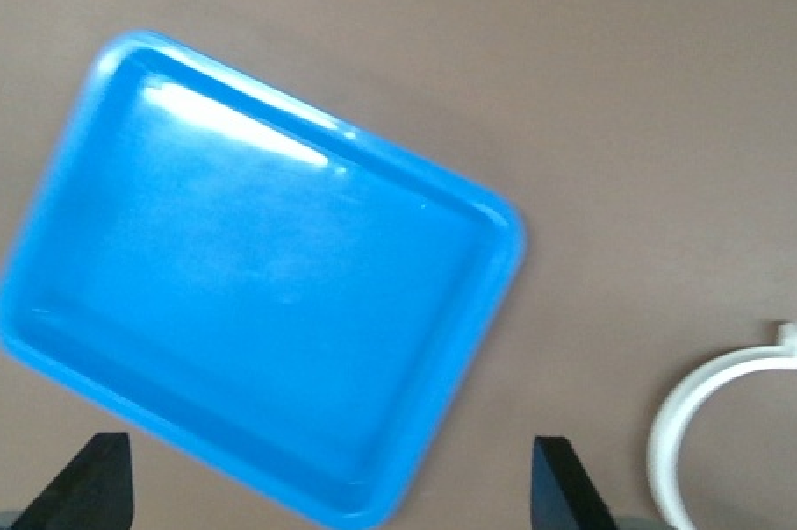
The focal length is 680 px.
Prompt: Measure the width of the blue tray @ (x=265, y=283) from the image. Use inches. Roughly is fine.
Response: Somewhere near 13 inches.

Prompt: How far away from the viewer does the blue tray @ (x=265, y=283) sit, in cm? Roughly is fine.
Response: Close to 51 centimeters.

